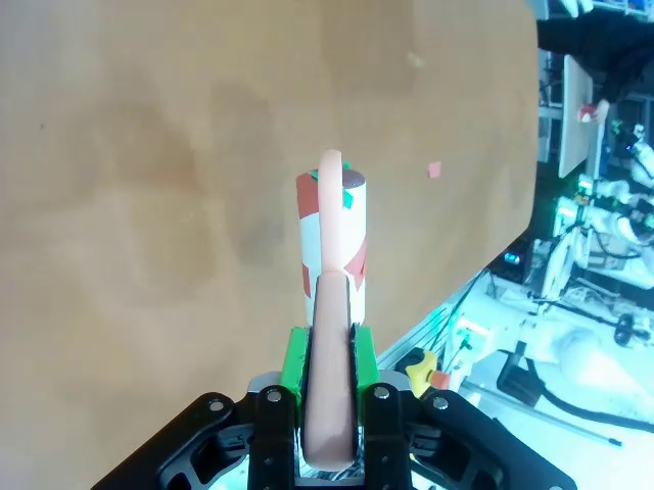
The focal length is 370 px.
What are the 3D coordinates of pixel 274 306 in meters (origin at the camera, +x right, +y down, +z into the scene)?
(-0.048, 0.051, 0.332)

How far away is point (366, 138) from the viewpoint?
1.185 feet

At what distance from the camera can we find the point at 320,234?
0.629ft

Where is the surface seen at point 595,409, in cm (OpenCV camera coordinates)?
(59.1, 35.1, 60.8)

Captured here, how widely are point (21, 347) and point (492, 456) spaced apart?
26.0cm

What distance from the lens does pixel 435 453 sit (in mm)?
99

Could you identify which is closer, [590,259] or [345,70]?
[345,70]

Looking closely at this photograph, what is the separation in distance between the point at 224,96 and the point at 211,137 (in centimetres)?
3.2

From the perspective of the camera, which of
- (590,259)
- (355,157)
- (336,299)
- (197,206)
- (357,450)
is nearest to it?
(357,450)

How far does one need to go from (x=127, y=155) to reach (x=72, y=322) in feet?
0.381

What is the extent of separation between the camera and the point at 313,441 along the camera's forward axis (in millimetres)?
107

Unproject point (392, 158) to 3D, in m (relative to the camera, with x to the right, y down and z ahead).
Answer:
(0.074, -0.103, 0.400)

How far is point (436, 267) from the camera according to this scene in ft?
1.780

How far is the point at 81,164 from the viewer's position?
18.8cm

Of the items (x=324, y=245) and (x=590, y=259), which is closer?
(x=324, y=245)

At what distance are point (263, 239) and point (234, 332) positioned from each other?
83 mm

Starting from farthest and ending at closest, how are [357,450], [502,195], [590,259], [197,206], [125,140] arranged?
[590,259] → [502,195] → [197,206] → [125,140] → [357,450]

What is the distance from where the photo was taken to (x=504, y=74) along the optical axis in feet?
1.928

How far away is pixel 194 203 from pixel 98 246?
7.6 centimetres

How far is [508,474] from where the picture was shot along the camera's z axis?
0.071m

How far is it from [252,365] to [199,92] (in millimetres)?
238

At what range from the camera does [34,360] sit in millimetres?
184

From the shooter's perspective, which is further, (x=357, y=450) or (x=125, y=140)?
(x=125, y=140)
